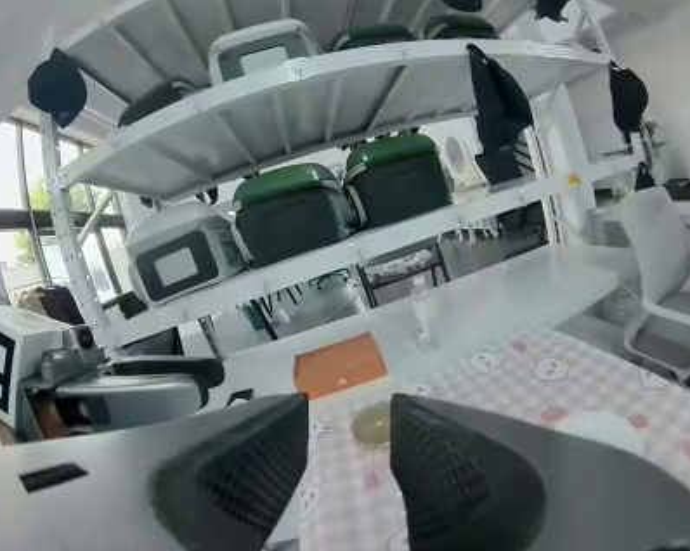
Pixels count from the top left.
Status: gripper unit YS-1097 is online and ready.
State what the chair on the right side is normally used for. It is normally used for sitting on.
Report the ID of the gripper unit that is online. The gripper unit's ID is YS-1097.
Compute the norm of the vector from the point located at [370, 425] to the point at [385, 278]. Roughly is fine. 39 in
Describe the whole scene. The view is of a bright indoor room with large windows on the left and white metal shelving holding bulky containers, some with green tops. Black caps and a dark bag-like item hang from the shelving. In front are a white surface with a clear bottle and a flat orange-brown item, a pink checked cloth, and the gripper's dark jaws, with a pale chair to the right.
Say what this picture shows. A gripper's two dark jaws point toward a table with a pink checked cloth, with metal shelves of green-topped and white containers behind it.
